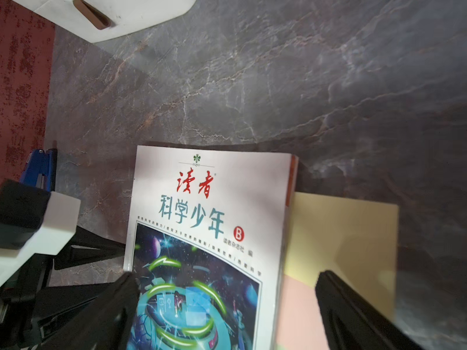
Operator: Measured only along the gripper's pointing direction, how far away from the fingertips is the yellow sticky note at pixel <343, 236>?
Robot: 32 millimeters more.
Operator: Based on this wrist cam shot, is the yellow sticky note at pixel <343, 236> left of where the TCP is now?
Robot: no
